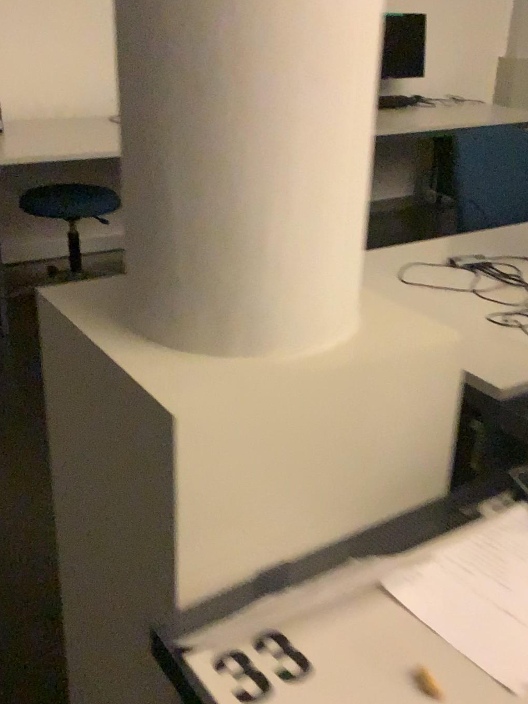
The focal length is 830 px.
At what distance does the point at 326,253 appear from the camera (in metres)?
1.06

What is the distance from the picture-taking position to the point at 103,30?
161 inches

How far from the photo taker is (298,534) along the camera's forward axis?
113 centimetres

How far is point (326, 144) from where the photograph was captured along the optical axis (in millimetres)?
992

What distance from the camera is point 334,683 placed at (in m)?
0.89

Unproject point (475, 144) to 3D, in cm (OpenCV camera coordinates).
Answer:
(67, -66, 260)

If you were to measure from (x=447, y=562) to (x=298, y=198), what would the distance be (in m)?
0.51

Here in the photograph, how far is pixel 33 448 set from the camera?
2713mm

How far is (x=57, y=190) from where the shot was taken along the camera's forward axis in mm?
3496

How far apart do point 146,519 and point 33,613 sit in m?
1.10

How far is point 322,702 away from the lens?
87cm

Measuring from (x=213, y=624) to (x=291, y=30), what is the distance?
699 millimetres

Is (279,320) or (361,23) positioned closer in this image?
(361,23)

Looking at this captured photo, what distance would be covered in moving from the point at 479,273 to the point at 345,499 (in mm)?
1171

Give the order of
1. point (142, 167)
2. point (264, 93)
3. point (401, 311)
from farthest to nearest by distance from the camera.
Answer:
1. point (401, 311)
2. point (142, 167)
3. point (264, 93)

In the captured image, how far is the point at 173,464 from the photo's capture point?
975mm

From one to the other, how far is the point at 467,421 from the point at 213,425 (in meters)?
0.84

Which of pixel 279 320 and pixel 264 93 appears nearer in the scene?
pixel 264 93

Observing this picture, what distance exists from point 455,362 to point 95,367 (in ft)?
2.03

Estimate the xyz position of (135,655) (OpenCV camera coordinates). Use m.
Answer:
(-0.19, 0.45, 1.24)

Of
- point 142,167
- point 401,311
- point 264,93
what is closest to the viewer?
point 264,93

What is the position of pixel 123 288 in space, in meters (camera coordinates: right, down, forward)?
(-0.20, -0.09, 1.20)
